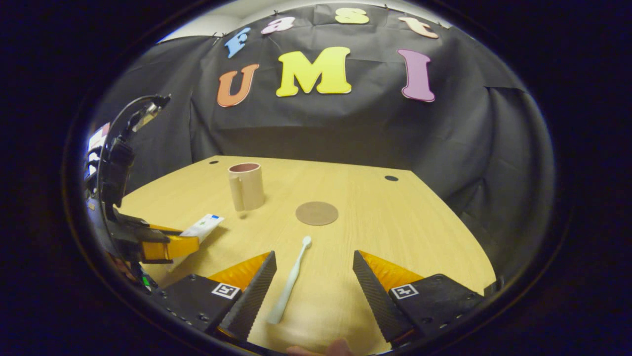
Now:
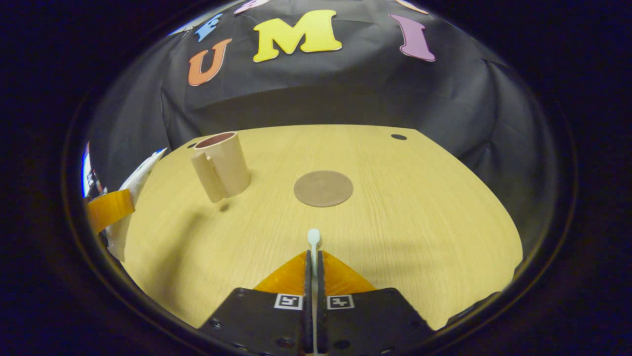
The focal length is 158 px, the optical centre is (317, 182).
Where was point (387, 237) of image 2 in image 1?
[353, 249]
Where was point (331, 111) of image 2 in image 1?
[337, 151]
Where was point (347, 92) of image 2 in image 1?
[353, 135]
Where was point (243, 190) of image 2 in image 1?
[259, 207]
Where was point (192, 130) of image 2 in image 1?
[214, 147]
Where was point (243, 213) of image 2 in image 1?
[257, 222]
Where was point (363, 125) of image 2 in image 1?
[363, 165]
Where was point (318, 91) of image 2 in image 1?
[328, 132]
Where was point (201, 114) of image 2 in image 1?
[225, 135]
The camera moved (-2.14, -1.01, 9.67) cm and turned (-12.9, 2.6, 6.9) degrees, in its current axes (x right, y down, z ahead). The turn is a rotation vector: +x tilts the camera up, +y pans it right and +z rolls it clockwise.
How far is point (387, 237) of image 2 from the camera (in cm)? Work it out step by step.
Same point in image 1: (353, 249)
Lens distortion: too large to triangulate
Depth by eye ≈ 15.8 cm
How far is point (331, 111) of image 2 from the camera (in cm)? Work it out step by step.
Same point in image 1: (337, 151)
Lens distortion: too large to triangulate
Depth by eye ≈ 54.9 cm
